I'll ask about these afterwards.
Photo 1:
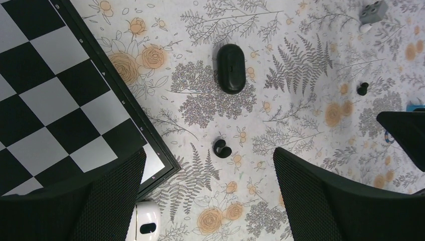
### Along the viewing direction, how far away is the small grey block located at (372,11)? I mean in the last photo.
0.392 m

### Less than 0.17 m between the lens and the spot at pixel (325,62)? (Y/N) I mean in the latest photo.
N

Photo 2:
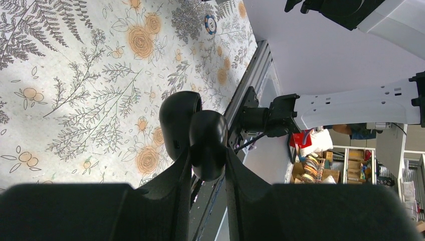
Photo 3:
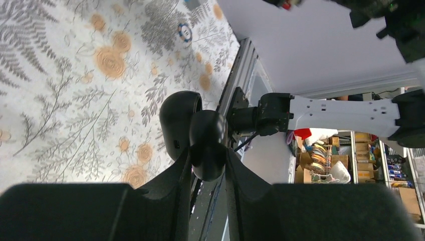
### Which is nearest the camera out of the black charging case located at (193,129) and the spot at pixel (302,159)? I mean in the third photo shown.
the black charging case located at (193,129)

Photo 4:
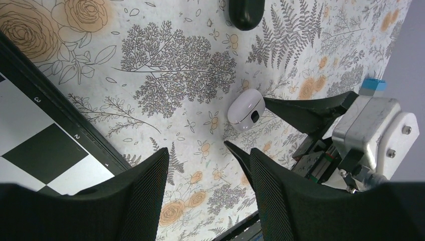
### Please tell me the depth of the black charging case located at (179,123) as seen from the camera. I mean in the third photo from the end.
0.136 m

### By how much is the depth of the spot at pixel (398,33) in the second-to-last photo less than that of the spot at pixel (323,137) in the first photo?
0.162 m

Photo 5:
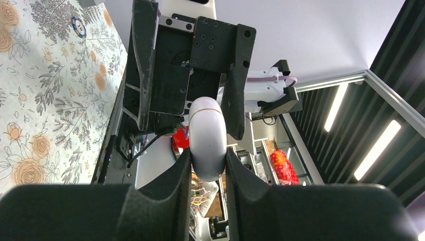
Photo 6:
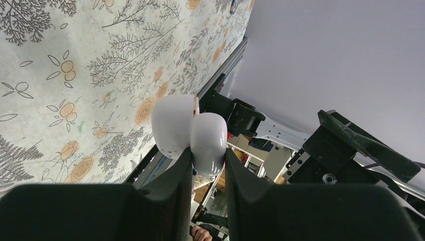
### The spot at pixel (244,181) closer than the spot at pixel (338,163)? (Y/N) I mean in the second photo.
Y

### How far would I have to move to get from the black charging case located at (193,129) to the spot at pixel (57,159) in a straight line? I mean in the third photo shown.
0.206 m

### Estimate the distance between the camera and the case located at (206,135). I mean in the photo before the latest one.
0.123 m

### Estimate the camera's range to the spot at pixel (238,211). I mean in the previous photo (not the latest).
0.074 m

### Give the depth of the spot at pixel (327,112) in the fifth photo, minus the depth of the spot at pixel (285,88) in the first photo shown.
3.281 m

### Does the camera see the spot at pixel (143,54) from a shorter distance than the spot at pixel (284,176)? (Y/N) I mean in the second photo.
Y

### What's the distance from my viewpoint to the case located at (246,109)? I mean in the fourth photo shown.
0.260 m

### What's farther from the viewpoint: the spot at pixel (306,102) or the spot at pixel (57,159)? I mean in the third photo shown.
the spot at pixel (306,102)

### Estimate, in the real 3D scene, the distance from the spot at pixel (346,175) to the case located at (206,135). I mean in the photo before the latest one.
4.074 m

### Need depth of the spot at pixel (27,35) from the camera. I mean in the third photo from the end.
0.138 m

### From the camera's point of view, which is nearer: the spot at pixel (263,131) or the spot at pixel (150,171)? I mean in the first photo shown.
the spot at pixel (150,171)

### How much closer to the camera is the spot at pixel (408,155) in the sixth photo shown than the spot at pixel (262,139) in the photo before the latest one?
3.664 m

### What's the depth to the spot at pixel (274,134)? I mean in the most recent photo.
0.558 m

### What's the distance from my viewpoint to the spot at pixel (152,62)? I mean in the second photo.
0.327 m

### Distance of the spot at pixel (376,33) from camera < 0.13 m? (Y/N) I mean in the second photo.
N

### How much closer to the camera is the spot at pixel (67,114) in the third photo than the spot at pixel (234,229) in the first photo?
0.078 m

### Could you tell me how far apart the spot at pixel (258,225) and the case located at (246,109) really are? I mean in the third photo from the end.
0.316 m

